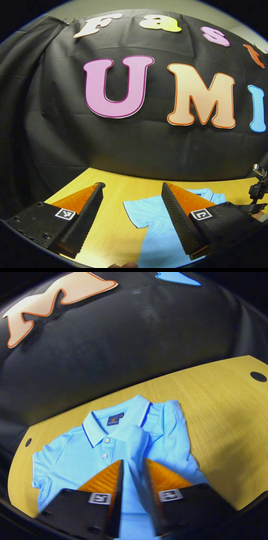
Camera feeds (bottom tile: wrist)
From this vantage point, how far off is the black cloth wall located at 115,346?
25.1 cm
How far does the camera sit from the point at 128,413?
25.0 cm
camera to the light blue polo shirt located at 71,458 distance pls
20.3 cm
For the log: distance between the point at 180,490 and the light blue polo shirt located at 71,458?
22.6 cm
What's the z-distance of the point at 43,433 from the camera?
32.1 cm
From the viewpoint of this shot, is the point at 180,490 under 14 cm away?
Yep
